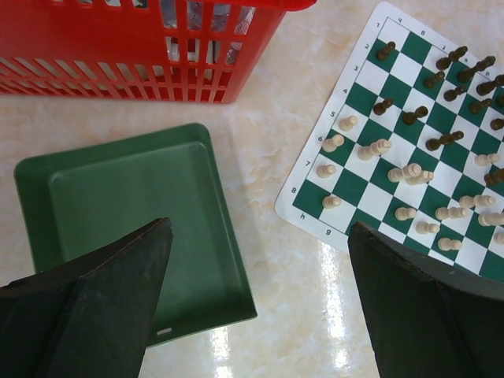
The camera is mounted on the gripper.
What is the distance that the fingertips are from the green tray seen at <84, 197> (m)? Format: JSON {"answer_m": 0.268}
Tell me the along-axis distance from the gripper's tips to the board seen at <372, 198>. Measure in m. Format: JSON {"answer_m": 0.160}
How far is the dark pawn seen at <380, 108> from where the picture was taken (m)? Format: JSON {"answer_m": 0.392}
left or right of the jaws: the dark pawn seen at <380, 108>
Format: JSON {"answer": "right"}
